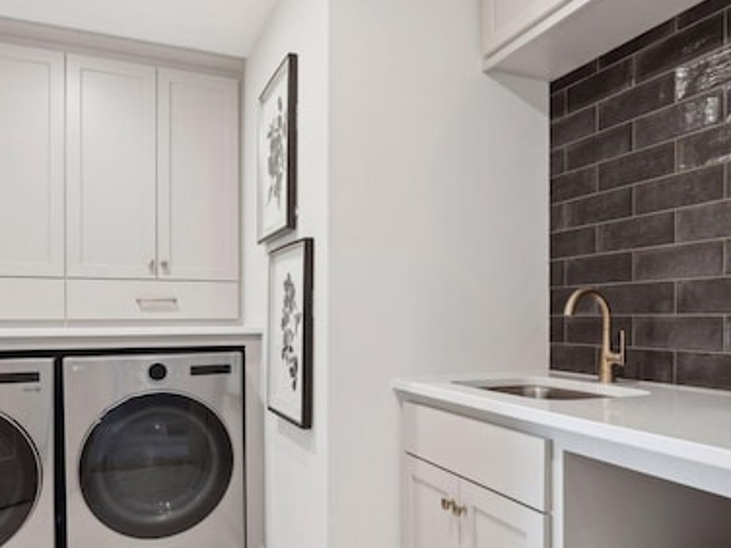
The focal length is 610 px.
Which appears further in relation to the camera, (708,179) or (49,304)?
(49,304)

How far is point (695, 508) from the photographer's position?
1.39 metres

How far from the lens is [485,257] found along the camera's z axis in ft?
6.94

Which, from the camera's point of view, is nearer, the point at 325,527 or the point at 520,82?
the point at 325,527

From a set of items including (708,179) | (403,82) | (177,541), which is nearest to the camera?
(708,179)

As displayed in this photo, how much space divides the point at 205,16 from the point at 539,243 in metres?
1.69

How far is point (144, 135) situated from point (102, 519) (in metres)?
1.73

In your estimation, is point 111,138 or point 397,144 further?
point 111,138

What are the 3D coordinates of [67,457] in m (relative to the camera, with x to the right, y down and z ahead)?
(-1.13, 0.70, 2.31)

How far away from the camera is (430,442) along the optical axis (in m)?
1.75

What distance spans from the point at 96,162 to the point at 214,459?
58.1 inches

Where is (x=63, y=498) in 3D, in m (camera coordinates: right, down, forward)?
(-1.17, 0.88, 2.35)

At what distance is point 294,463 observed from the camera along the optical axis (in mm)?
2173

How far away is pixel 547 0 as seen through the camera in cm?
181

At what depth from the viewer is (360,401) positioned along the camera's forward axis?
1.90 meters

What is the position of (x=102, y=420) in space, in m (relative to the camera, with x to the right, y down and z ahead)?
(-1.01, 0.57, 2.34)

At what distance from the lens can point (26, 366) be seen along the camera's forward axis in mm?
2252

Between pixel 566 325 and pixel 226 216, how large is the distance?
1749mm

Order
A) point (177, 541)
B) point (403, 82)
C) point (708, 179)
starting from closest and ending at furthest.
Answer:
point (708, 179), point (403, 82), point (177, 541)

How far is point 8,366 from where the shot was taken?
2229mm

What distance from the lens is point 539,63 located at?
211 cm

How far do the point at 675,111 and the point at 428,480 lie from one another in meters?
1.30

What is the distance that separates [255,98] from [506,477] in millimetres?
2117
